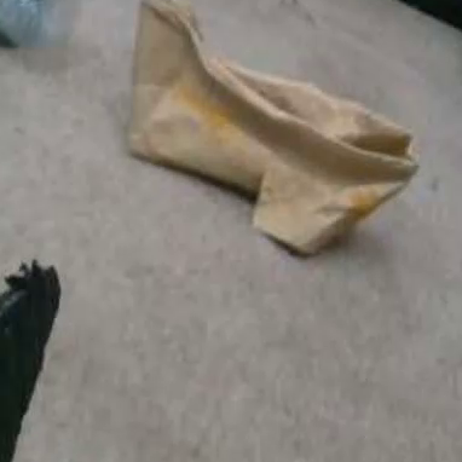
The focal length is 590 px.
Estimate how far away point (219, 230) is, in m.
0.35
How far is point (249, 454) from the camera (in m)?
0.24
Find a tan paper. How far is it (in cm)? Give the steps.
Position in the image: (318, 160)
Edges: (134, 67), (377, 205)
Span in pixels = sqrt((377 - 134)**2 + (205 - 67)**2) = 279 px
Real span ~ 16.7 cm
Distance = focal length * real span / span in pixels = 590 * 16.7 / 279 = 35.3 cm
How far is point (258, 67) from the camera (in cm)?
57.3
